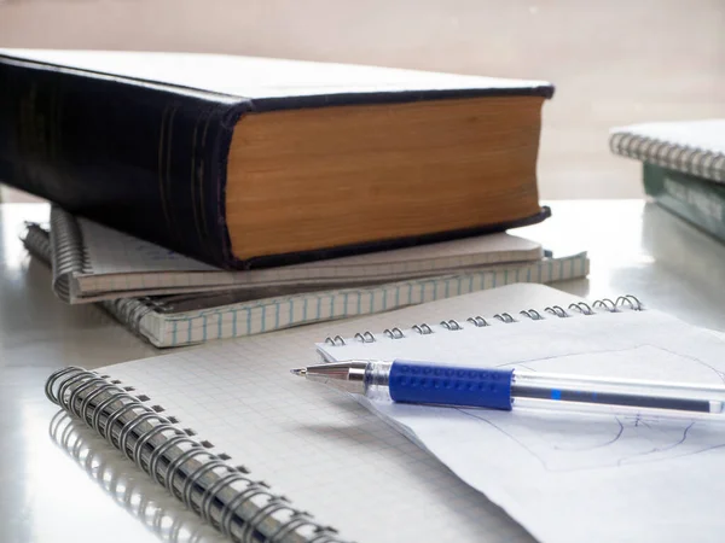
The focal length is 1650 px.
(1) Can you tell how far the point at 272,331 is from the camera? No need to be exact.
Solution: approximately 0.60 m
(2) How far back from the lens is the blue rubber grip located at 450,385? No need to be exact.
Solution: approximately 0.48 m
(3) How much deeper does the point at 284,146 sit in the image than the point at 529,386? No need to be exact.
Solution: approximately 0.12 m
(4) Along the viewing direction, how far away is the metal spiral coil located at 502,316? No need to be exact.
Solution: approximately 0.57 m
